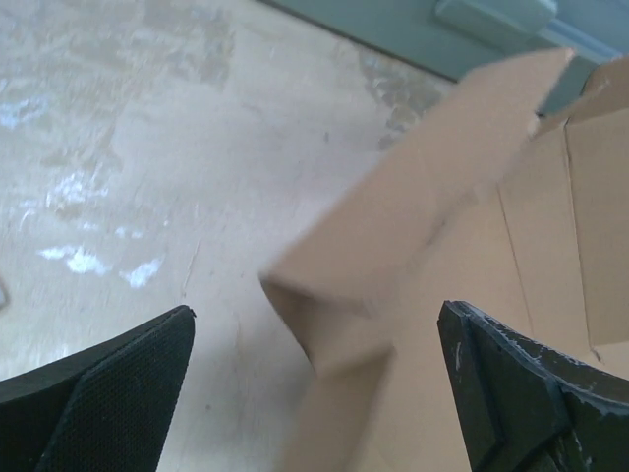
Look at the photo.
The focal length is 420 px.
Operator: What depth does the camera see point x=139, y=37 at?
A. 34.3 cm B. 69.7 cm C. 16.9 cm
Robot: A. 34.3 cm
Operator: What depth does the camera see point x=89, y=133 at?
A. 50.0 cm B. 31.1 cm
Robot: B. 31.1 cm
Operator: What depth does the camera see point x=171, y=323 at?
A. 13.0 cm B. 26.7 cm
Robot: A. 13.0 cm
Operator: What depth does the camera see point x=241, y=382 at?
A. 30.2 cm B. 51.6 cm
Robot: A. 30.2 cm
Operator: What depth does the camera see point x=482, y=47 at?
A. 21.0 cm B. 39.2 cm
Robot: B. 39.2 cm
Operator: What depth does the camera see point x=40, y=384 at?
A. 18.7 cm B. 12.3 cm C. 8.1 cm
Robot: C. 8.1 cm
